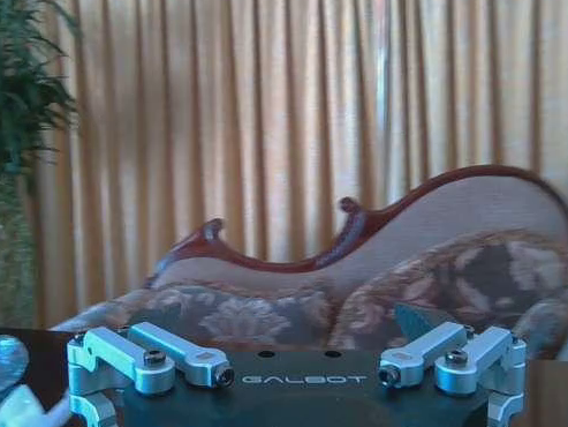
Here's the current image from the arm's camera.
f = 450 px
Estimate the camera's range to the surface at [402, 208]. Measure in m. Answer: 1.773 m from the camera.
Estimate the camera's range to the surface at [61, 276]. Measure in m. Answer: 2.653 m from the camera.
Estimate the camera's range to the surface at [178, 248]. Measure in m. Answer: 1.947 m from the camera.
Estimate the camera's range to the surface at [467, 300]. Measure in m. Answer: 1.443 m from the camera.
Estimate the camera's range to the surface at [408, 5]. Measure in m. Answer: 2.220 m from the camera.
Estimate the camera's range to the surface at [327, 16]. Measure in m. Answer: 2.282 m from the camera.
